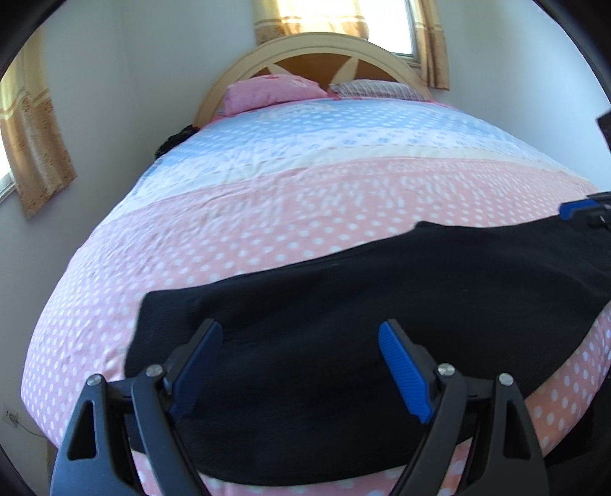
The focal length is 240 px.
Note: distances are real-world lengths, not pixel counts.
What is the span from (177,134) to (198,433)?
1.786 meters

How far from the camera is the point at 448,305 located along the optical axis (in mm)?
136

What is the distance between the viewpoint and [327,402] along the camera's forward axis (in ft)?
0.353

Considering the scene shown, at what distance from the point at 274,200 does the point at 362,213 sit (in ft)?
0.374

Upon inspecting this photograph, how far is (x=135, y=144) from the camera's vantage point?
1336mm

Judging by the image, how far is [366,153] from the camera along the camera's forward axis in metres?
0.374

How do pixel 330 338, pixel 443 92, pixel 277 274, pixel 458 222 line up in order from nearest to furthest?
pixel 330 338, pixel 277 274, pixel 458 222, pixel 443 92

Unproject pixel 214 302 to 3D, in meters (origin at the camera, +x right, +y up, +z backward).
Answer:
(-0.055, -0.028, -0.146)

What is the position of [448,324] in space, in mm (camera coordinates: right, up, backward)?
(98, -42, -126)

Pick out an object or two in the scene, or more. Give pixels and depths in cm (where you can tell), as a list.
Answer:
- wooden headboard (316, 50)
- bed (305, 198): 28.4 cm

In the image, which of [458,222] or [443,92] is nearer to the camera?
[458,222]

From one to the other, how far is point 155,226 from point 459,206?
414 millimetres

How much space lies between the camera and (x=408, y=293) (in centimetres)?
14.9

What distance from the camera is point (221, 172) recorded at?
405mm

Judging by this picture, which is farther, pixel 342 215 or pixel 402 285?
pixel 342 215

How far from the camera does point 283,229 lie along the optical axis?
242 millimetres

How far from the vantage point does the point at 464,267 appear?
154 millimetres

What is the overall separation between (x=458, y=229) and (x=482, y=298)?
0.229ft
